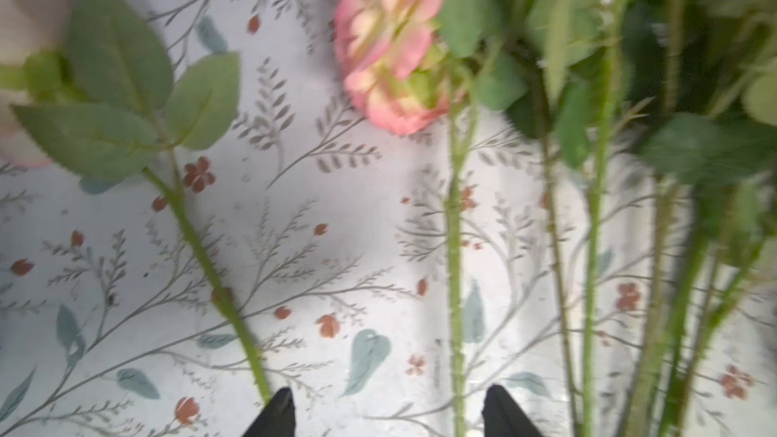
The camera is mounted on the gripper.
Input: Which horizontal direction in the frame leads the pink rose at pixel x=390, y=5 to the thick green flower stem at pixel x=174, y=195?
Output: Left
Input: Would the gripper's fingertips stop short of the thick green flower stem at pixel x=174, y=195 on a forward move of 20 centimetres?
Output: No
Input: To get the pink rose at pixel x=390, y=5 to the thick green flower stem at pixel x=174, y=195, which way does it have to go in the frame: down or up?
Output: Down
